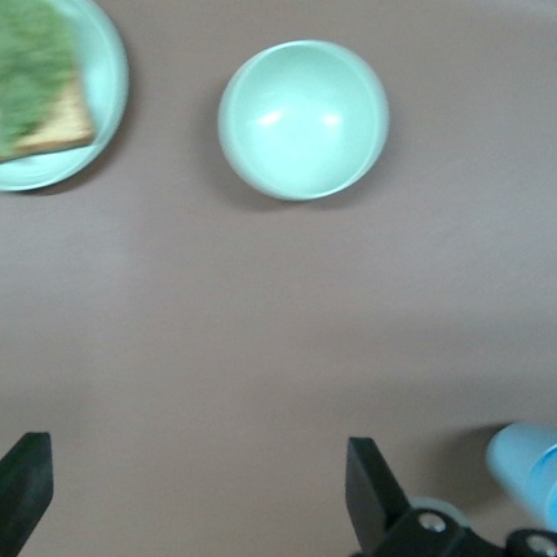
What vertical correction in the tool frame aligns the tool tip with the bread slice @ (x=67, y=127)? up by 0.171 m
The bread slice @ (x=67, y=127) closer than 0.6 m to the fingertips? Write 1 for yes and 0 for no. 1
